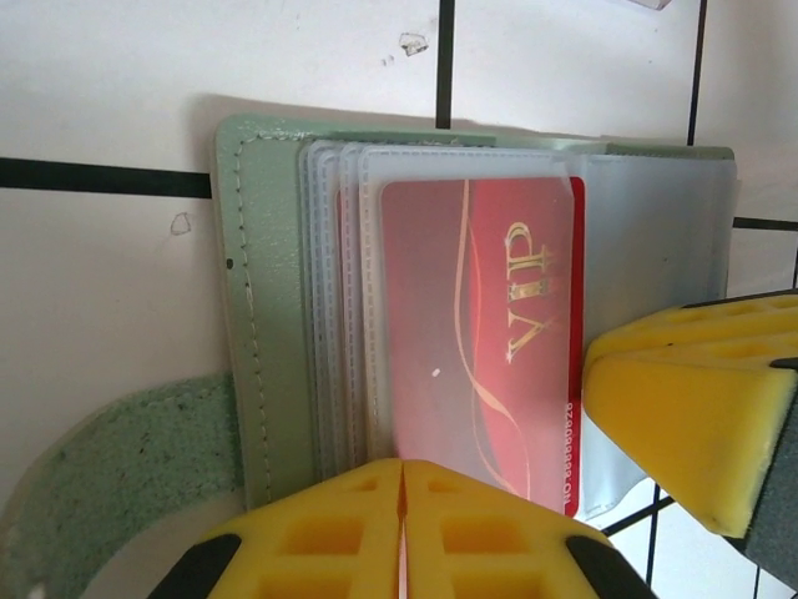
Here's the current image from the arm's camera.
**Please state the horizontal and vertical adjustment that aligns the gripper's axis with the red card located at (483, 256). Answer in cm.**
right: 1.6 cm, up: 3.6 cm

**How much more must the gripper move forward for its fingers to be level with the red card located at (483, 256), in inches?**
1.0 in

